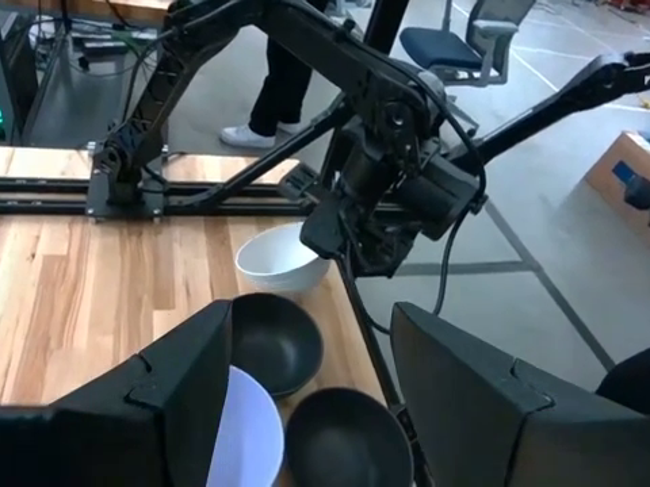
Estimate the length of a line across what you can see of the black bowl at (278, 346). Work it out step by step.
Physical span: about 14.0 cm
Edges: (277, 295), (277, 398)
Apparent span = 398 - 295 = 103 px
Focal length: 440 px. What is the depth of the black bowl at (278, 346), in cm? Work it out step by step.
Depth = focal length * physical span / apparent span = 440 * 14.0 / 103 = 59.8 cm
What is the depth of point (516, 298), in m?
2.110
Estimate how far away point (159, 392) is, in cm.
6.3
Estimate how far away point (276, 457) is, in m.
0.428
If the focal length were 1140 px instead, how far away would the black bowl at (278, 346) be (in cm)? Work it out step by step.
Depth = focal length * physical span / apparent span = 1140 * 14.0 / 103 = 155.0 cm
